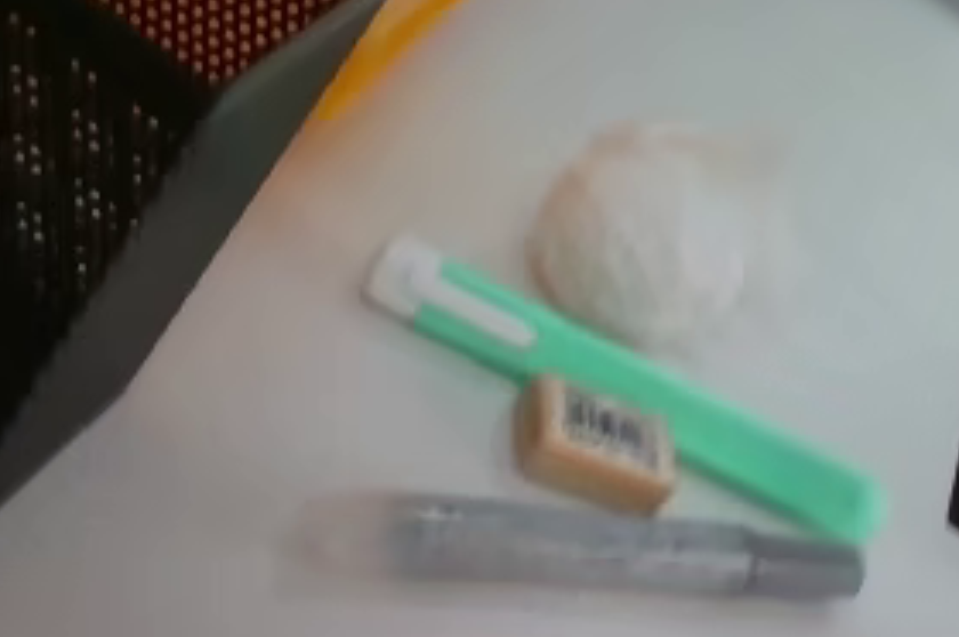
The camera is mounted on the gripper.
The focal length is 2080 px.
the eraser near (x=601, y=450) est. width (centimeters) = 2.3
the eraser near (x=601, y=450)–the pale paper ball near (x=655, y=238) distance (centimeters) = 5.3
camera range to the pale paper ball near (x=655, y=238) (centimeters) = 46.1
